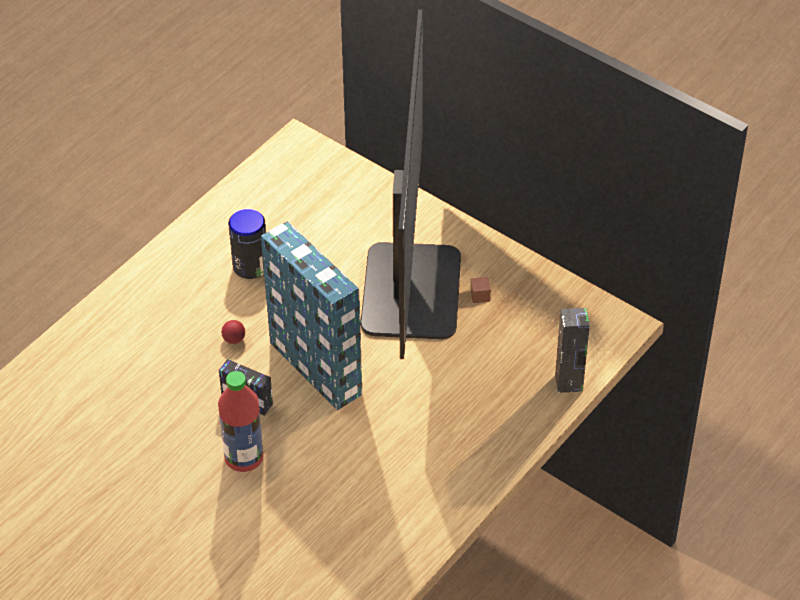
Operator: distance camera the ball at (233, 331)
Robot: Estimated at 3.51 meters.
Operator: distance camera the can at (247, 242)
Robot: Estimated at 3.56 meters.
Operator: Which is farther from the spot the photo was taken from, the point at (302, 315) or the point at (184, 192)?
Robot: The point at (184, 192) is more distant.
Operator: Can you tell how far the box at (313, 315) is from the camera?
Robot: Roughly 3.32 meters from the viewpoint.
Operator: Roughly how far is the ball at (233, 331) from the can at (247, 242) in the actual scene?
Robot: ~0.17 meters
